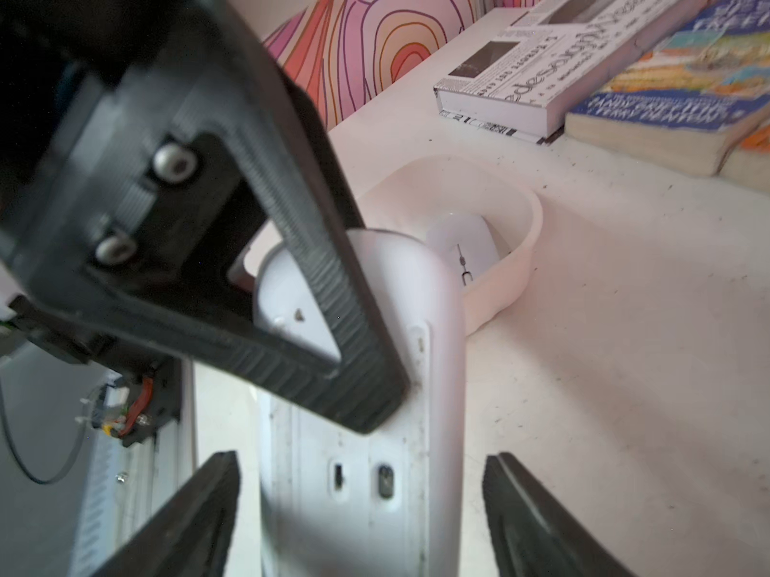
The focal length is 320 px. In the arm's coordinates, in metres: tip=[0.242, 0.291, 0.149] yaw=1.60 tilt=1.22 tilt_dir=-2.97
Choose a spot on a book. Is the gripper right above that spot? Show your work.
Book: pixel (750, 55)
Going straight down, the gripper lands at: (369, 471)
Error right in the image ≈ 0.301 m
Error up in the image ≈ 0.286 m
Image right, in the arm's axes = (cos(yaw), sin(yaw)) = (cos(1.60), sin(1.60)) = (-0.029, 1.000)
Image up, in the arm's axes = (-sin(yaw), cos(yaw)) = (-1.000, -0.029)
Move = error right · image right + error up · image up = 0.301 · (-0.029, 1.000) + 0.286 · (-1.000, -0.029) = (-0.295, 0.293) m
Goal = tip + move = (0.242, 0.291) + (-0.295, 0.293) = (-0.053, 0.584) m
Length of the move = √((-0.295)² + 0.293²) = 0.416 m
Lined up (within 0.02 m)? 0.416 ≥ 0.02, so no
